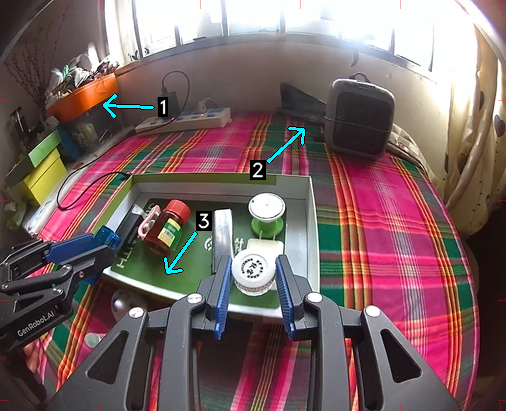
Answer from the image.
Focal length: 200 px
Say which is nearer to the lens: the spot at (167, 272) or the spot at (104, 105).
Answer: The spot at (167, 272).
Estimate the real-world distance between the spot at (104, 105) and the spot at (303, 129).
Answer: 23.5 inches.
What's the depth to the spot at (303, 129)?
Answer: 14.9 inches.
